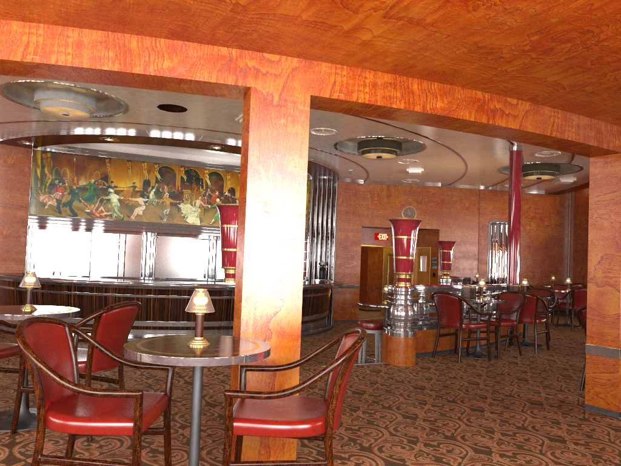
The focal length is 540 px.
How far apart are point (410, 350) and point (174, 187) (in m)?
7.85

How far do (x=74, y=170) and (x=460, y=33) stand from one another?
10.3m

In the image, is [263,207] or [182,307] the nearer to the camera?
[263,207]

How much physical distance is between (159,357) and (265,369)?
72 centimetres

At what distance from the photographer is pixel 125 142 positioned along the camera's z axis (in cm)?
988

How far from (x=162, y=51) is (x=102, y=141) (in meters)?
7.70

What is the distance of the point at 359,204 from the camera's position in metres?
13.9

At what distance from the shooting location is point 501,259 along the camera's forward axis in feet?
46.8

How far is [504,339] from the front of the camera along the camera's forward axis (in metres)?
8.12

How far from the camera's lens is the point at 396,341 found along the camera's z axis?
5.92 meters

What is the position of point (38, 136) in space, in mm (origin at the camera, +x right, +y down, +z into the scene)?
(-4858, -1861, 9604)

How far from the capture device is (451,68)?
3.10 meters

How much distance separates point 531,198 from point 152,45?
13430mm

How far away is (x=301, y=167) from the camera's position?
3.02 m

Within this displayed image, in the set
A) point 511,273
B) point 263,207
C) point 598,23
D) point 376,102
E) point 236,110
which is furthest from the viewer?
point 511,273

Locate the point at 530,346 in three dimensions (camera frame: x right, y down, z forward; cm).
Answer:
(318, 152, 775)

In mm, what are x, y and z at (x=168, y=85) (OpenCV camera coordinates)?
(-785, -856, 2969)

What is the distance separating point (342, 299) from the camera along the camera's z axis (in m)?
13.6

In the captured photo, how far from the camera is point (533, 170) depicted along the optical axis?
36.0 ft

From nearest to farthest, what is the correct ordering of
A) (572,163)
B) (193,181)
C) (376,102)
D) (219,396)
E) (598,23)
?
(598,23) < (376,102) < (219,396) < (572,163) < (193,181)

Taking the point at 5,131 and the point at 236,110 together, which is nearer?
the point at 236,110

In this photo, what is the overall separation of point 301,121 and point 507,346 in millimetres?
5941

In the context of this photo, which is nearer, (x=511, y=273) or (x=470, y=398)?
(x=470, y=398)
